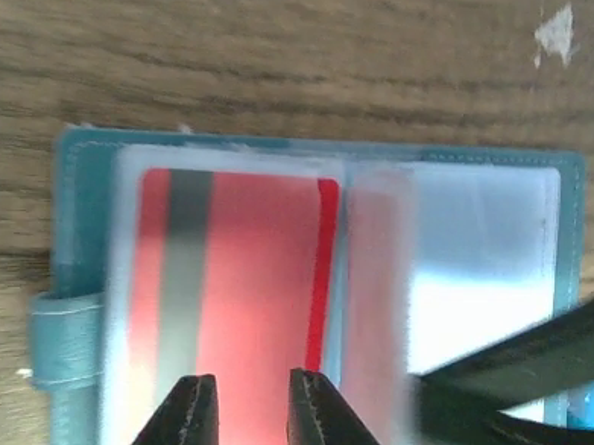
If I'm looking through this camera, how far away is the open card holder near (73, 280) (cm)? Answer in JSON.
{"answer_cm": 14.5}

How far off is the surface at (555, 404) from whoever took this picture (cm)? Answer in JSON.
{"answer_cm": 20.7}

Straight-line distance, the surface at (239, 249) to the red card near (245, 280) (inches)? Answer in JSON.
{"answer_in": 0.3}

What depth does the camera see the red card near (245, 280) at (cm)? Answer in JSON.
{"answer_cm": 14.6}

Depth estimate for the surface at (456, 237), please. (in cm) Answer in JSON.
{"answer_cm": 17.1}

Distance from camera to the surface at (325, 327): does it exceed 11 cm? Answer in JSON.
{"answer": true}

